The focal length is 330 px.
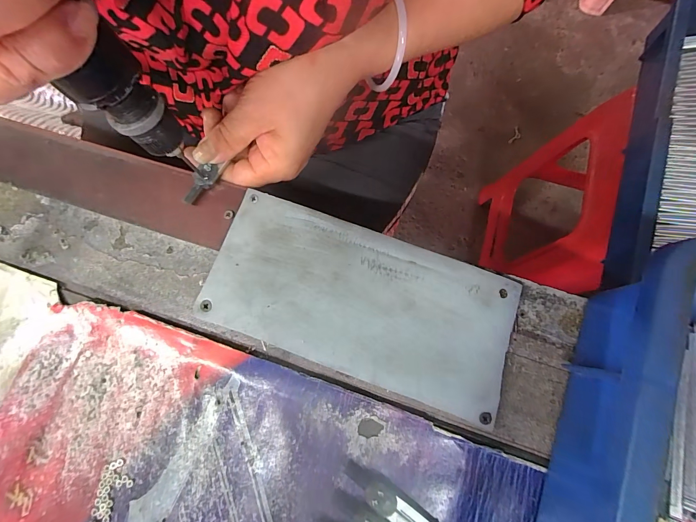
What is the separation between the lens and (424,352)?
208 mm

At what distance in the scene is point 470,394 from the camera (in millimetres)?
203

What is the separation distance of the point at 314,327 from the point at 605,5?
133.9 centimetres

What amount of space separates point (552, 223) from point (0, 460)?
1013mm

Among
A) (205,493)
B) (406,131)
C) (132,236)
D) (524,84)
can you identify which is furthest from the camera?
(524,84)

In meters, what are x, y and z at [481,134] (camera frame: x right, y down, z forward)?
(0.383, -0.362, 0.941)

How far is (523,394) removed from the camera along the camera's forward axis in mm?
209

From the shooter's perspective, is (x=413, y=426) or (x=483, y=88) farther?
(x=483, y=88)

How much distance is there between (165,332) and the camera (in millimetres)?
219

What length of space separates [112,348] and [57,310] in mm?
48

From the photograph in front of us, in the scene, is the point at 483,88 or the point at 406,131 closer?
the point at 406,131

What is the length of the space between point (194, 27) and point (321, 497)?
0.950 ft

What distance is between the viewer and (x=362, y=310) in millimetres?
215

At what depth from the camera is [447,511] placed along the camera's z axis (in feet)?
0.645

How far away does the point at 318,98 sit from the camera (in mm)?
208

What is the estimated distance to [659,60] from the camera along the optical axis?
388 millimetres

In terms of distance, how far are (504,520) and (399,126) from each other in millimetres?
343

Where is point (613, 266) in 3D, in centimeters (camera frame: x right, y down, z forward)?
(29.1, 0.6, 36.0)

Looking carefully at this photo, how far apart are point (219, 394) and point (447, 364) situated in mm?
147

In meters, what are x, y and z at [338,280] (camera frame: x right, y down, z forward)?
(-0.007, 0.013, 0.219)

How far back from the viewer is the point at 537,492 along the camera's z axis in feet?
0.640

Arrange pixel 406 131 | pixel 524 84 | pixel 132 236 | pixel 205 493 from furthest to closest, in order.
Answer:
pixel 524 84
pixel 406 131
pixel 132 236
pixel 205 493

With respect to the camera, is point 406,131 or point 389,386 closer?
point 389,386
